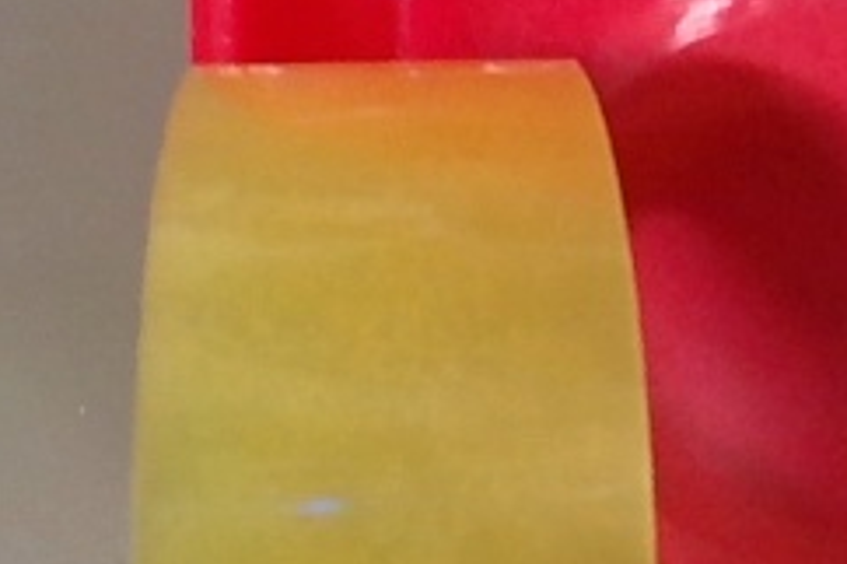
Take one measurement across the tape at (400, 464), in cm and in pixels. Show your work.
True size ≈ 4.8 cm
Edge pixels: (134, 516), (652, 516)
Size in pixels = 652 - 134 = 518 px
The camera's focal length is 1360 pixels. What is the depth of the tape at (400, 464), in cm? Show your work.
Distance from the camera = focal length × true size / size in pixels = 1360 × 4.8 / 518 = 12.6 cm
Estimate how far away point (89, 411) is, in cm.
38.1
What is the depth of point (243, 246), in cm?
13.7
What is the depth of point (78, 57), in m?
0.341
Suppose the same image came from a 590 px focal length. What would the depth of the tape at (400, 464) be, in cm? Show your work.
Distance from the camera = focal length × true size / size in pixels = 590 × 4.8 / 518 = 5.5 cm
